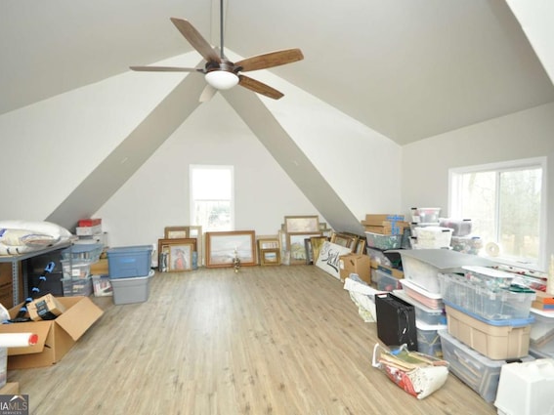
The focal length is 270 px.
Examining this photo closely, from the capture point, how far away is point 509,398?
4.93 feet

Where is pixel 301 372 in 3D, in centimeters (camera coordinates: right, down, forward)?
(19, 124, 201)

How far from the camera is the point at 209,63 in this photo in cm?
217

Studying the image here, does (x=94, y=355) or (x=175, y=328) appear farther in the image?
(x=175, y=328)

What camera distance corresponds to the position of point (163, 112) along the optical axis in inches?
153

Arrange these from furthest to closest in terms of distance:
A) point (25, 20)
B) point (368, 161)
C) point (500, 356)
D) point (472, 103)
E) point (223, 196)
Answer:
1. point (223, 196)
2. point (368, 161)
3. point (472, 103)
4. point (25, 20)
5. point (500, 356)

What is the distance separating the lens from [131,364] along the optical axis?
84.1 inches

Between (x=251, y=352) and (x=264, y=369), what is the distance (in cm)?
26

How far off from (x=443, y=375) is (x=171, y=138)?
16.7 ft

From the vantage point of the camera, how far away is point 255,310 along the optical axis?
3.18 meters

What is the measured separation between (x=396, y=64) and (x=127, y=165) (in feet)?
13.2

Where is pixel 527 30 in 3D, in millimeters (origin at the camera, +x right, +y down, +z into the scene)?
(1279, -904, 1352)

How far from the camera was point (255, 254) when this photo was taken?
5.27 m

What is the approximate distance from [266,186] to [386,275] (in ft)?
9.44

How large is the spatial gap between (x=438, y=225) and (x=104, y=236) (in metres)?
5.24

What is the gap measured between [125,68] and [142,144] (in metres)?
1.11

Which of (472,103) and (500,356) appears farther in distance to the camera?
(472,103)

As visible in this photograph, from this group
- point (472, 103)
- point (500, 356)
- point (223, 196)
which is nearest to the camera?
point (500, 356)

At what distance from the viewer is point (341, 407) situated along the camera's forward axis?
65.5 inches

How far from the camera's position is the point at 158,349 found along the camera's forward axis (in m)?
2.36

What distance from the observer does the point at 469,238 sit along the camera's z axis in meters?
3.03

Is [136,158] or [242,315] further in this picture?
[136,158]

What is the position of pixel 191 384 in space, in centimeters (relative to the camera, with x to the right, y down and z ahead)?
(-60, 125, 190)
